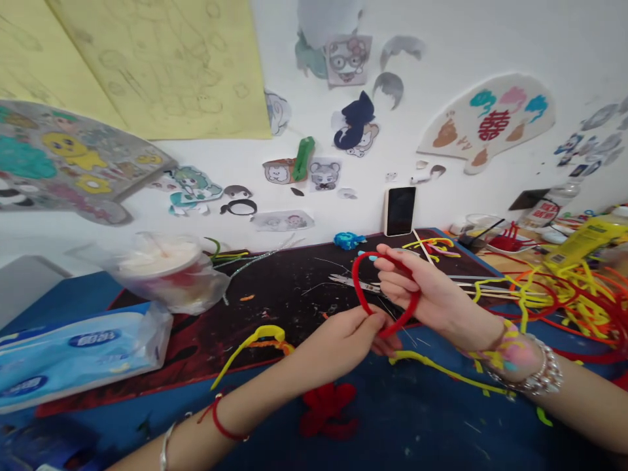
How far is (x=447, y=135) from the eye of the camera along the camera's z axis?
0.41m

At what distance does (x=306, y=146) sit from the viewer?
0.37m

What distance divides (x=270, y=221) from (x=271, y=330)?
0.969 ft

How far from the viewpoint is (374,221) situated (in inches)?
21.07

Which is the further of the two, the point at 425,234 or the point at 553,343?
the point at 425,234

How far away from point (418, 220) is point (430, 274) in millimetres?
415

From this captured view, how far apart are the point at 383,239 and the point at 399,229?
11.0 cm

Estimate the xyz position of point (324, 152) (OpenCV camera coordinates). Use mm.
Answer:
(22, -204, 395)

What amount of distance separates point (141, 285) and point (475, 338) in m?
0.38

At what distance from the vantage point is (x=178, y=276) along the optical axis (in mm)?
284

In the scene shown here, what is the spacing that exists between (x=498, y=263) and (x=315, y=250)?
47.3 centimetres

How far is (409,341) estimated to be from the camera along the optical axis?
28.6 cm

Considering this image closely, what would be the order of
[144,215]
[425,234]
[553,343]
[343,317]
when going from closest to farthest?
[343,317]
[553,343]
[144,215]
[425,234]

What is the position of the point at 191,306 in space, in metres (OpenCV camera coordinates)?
(-0.183, 0.143, 0.328)

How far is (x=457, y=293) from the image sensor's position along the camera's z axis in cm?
17.5

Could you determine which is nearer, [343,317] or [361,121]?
[343,317]

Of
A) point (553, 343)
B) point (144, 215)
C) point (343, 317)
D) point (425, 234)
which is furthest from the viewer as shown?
point (425, 234)

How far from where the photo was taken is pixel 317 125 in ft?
1.18

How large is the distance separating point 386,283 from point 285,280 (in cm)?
24.1

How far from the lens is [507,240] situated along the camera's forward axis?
1.664ft

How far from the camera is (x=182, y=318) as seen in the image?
341 millimetres

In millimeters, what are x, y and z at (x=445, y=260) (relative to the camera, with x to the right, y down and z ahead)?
(298, 75, 435)
